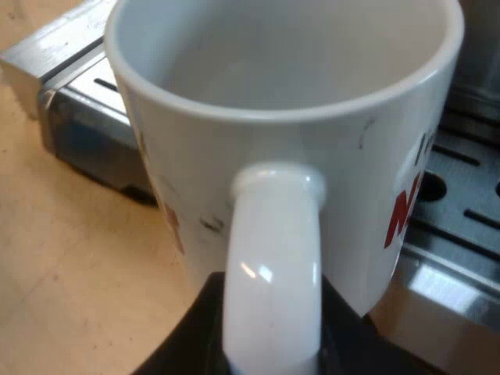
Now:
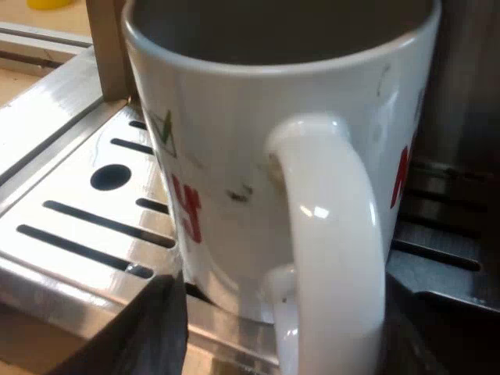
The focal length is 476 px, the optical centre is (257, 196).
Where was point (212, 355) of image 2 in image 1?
hidden
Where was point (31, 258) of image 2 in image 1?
[101, 109]
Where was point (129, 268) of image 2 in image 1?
hidden
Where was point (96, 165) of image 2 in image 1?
hidden
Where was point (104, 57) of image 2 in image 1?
out of view
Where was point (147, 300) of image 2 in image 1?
on the gripper
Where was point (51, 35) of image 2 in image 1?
out of view
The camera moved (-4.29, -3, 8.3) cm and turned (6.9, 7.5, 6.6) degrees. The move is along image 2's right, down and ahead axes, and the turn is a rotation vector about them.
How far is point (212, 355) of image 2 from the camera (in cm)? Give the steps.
In image 1: hidden, so can't triangulate
Depth ~ 16.0 cm
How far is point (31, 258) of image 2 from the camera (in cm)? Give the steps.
In image 1: (101, 109)
Lens distortion: small
Without the rotation = (101, 109) rotated by (-6.9, -7.5, -6.6) degrees = (25, 187)
Parallax in y = 187 - 258 = -71 px
Pixels from centre = 187 - 196 = -9 px
Depth = (focal length * move down - pixels from centre * move ahead) / parallax = (476 * (-3) - (-9) * 8.3) / (-71) = (-1428 - (-74.7)) / (-71) = -1353.3 / (-71) = 19.1 cm
